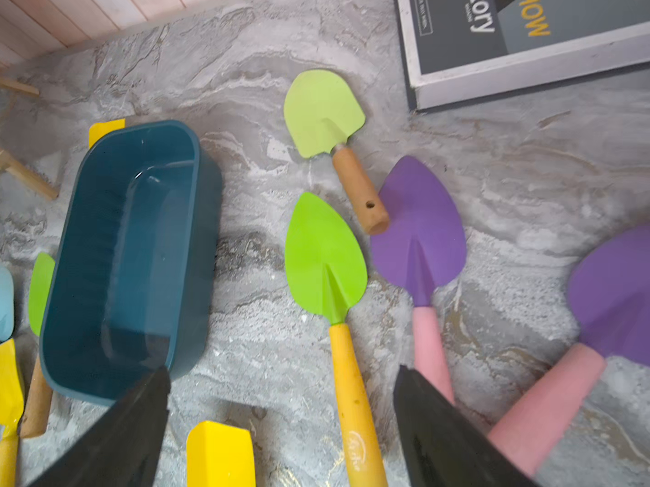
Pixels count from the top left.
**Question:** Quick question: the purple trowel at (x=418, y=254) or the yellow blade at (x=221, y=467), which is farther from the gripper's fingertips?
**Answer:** yellow blade

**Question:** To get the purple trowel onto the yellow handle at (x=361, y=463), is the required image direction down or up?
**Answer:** down

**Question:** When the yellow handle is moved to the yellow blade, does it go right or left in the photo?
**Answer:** left

